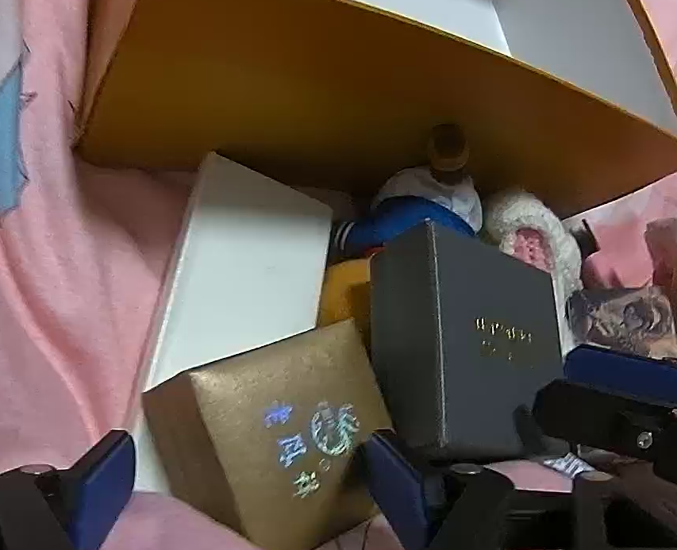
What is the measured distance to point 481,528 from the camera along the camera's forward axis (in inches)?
3.26

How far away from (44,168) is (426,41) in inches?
5.55

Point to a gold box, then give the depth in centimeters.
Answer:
(274, 432), 15.2 centimeters

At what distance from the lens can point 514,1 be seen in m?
0.41

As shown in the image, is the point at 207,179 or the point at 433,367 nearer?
the point at 433,367

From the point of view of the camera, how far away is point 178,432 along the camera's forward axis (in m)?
0.15

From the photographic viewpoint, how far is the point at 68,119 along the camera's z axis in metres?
0.21

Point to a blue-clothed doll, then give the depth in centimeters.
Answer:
[420,202], 25.0 centimeters

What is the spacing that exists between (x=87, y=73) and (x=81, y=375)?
11.6 centimetres

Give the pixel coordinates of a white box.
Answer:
(253, 258)

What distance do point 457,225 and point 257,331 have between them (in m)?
0.10

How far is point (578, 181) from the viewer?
0.30m

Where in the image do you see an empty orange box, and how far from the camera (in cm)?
(329, 91), 19.9 cm

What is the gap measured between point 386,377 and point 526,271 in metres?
0.07

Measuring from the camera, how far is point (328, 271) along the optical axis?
0.24 metres

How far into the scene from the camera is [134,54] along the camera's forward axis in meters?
0.16

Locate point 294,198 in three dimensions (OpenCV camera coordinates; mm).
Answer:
(-18, -31, 242)

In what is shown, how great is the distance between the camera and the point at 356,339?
0.18 meters

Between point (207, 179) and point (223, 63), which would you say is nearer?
point (223, 63)

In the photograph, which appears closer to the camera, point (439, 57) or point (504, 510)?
point (504, 510)

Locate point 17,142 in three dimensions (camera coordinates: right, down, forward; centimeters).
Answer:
(-11.2, -4.9, 18.4)
